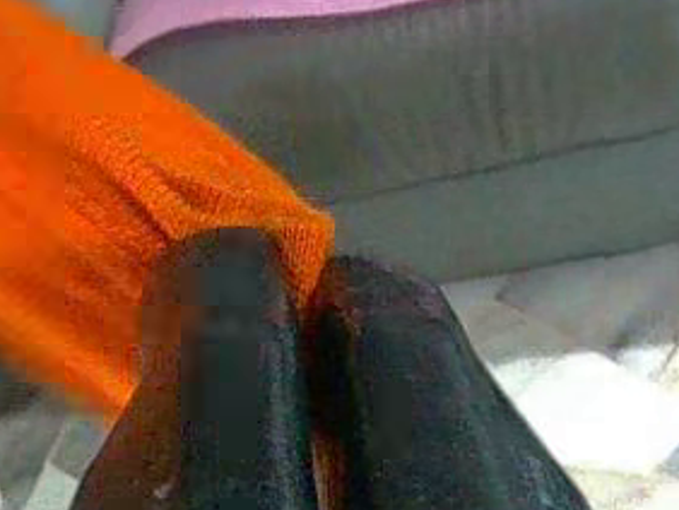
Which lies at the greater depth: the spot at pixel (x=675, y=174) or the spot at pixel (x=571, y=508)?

spot at pixel (x=675, y=174)

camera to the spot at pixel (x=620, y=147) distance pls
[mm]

945

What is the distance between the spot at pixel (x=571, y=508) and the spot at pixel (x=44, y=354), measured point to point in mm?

63

